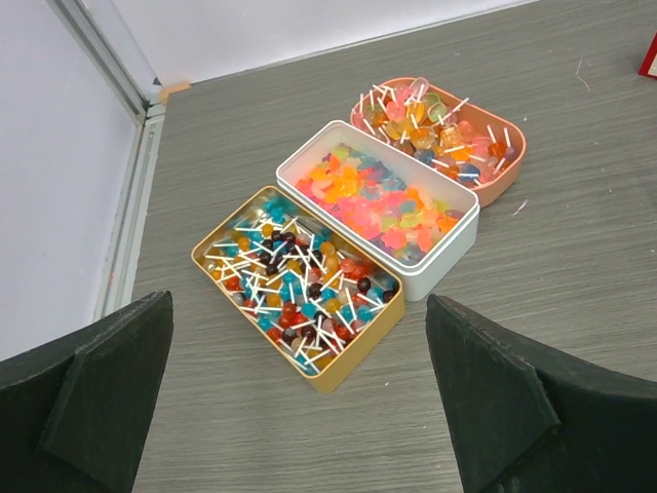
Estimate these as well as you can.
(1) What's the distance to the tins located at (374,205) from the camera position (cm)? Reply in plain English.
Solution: The range from the camera to the tins located at (374,205) is 46.3 centimeters.
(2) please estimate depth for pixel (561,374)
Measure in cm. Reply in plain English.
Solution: The z-distance from the camera to pixel (561,374) is 8.1 centimeters.
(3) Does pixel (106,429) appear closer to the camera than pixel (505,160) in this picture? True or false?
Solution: true
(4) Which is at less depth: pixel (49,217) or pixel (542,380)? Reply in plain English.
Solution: Measured from the camera, the closer of pixel (49,217) and pixel (542,380) is pixel (542,380).
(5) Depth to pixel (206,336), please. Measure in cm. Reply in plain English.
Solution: The camera is separated from pixel (206,336) by 44.3 centimeters.
